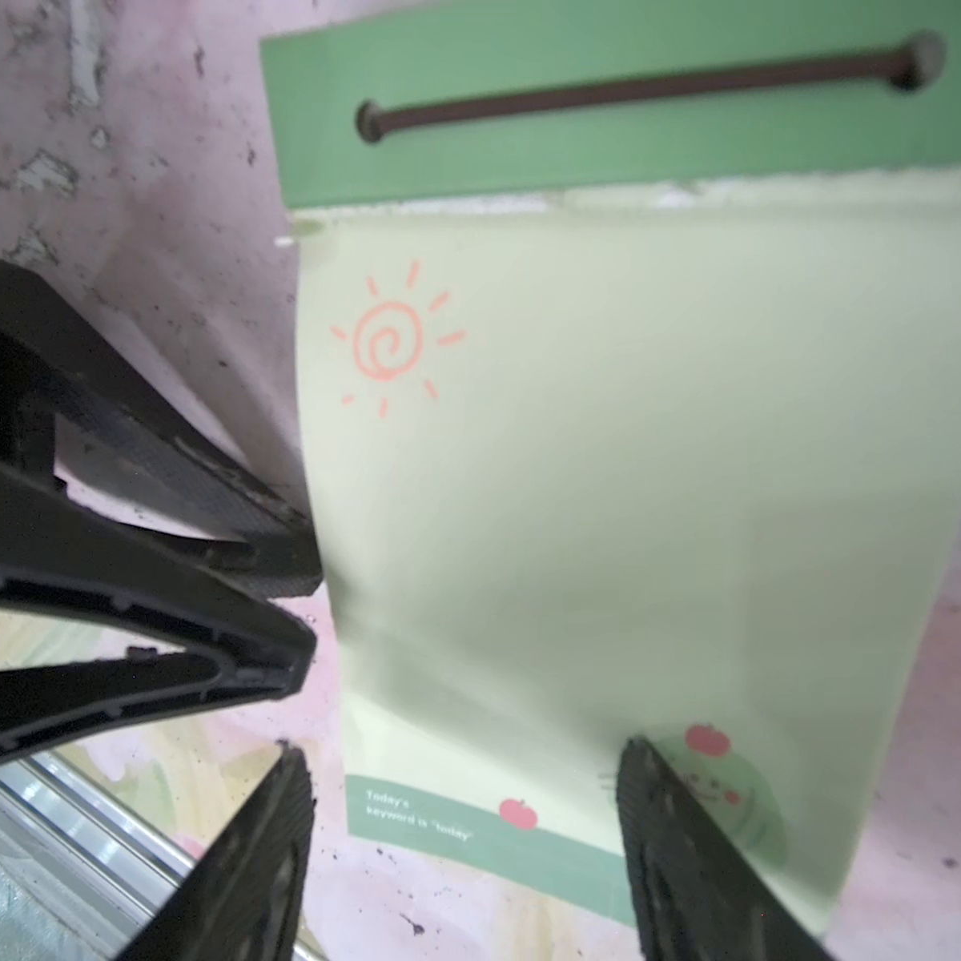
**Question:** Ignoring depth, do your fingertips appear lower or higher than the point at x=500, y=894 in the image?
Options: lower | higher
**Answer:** higher

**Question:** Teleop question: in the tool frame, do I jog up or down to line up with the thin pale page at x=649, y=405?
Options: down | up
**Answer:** up

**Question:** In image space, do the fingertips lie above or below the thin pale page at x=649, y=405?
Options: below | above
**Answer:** below

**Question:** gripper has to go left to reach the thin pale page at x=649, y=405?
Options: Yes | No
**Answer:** No

